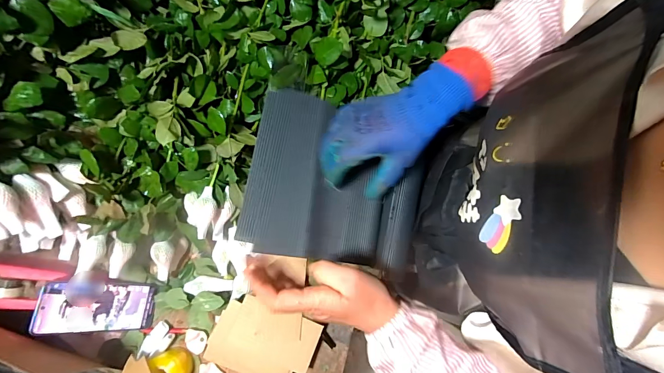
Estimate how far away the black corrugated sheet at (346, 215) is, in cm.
47.5
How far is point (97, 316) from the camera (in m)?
0.532
